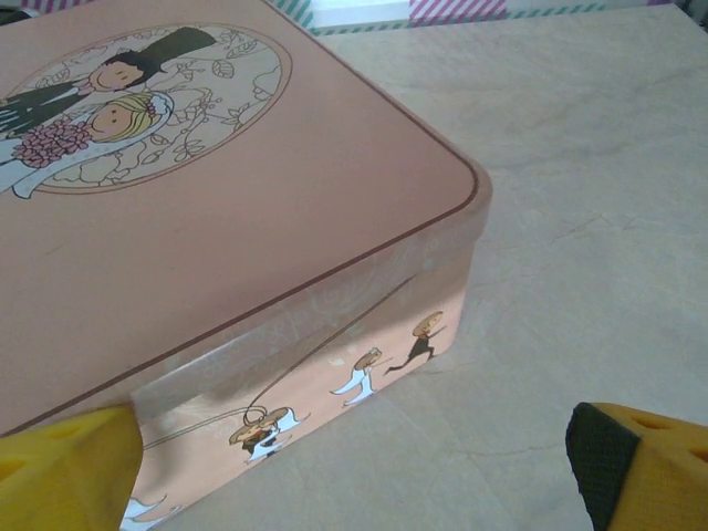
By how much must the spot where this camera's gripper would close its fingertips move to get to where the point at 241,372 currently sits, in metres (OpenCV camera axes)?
(-0.030, -0.007, 0.023)

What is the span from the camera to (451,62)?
329 millimetres

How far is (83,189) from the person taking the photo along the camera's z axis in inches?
5.37

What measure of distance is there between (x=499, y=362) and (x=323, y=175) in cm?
10.7

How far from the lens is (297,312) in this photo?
10.6cm

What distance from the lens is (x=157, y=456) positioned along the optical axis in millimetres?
120

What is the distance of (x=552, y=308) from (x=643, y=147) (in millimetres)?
134

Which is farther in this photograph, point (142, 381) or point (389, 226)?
point (389, 226)

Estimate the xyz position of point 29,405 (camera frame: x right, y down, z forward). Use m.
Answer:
(-0.068, 0.030, 0.092)

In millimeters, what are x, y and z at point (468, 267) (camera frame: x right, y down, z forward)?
(40, 0, 146)

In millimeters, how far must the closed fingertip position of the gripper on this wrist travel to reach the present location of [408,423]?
81

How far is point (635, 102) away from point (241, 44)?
249mm

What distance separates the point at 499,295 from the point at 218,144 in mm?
135

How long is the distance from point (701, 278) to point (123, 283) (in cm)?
23.2

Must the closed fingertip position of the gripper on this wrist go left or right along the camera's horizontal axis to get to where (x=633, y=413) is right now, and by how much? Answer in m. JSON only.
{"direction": "right", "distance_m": 0.053}

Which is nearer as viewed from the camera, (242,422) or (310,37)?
(242,422)

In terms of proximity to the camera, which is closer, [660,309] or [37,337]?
[37,337]

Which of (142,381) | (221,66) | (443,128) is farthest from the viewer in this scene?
(443,128)

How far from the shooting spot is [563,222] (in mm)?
221

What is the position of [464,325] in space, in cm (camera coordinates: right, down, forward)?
(5.0, 2.6, 19.0)

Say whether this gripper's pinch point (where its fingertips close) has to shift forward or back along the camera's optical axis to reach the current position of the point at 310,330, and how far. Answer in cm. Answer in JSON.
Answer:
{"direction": "forward", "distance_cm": 2.1}

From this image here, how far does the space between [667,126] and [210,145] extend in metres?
0.27

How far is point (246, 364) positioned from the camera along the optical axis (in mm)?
107

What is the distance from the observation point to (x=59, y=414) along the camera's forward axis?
90 millimetres

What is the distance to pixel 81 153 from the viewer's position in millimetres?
149

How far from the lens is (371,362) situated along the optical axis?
15.2cm

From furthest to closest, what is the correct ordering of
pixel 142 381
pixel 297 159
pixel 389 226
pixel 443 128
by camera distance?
1. pixel 443 128
2. pixel 297 159
3. pixel 389 226
4. pixel 142 381
